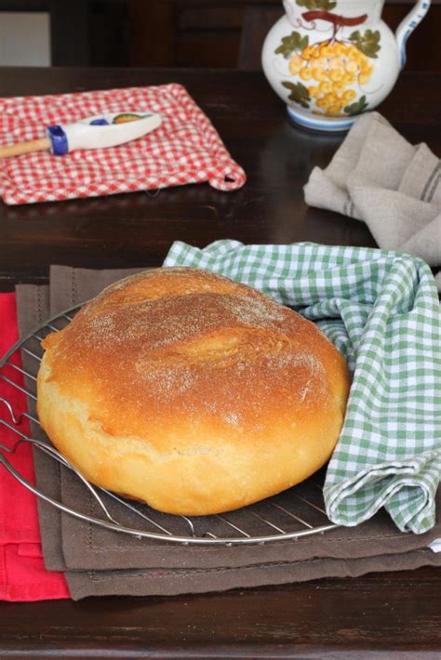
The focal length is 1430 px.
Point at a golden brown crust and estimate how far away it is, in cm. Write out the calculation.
Pixel: (192, 391)
Edge pixels: (38, 377), (342, 408)
Apparent span = sqrt((342 - 38)^2 + (408 - 377)^2) = 306 px
True span ≈ 23.0 cm
Depth = focal length * true span / apparent span = 1430 * 23.0 / 306 = 107.5 cm
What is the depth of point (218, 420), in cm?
105.0
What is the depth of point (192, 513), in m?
1.066
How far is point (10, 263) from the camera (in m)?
1.424
